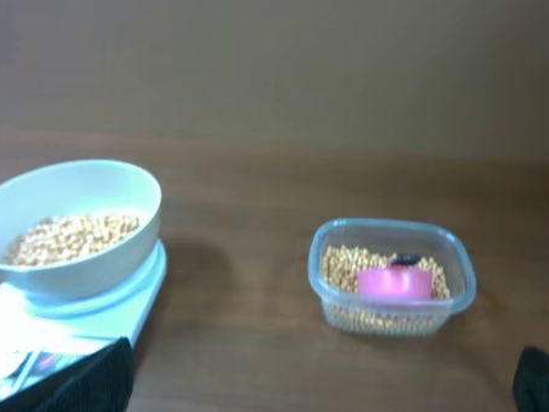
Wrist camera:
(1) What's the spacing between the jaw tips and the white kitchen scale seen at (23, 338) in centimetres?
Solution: 37.9 cm
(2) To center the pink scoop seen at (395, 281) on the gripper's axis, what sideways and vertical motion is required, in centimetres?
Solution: right by 6.2 cm, down by 13.0 cm
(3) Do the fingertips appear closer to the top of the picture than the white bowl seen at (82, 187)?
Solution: no
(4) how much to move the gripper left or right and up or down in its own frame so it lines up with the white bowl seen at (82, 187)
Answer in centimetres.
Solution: left by 27.1 cm, down by 7.8 cm
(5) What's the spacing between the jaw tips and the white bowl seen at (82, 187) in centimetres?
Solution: 43.9 cm
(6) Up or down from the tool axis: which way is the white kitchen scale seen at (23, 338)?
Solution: down
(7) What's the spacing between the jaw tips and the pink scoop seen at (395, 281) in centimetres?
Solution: 27.3 cm
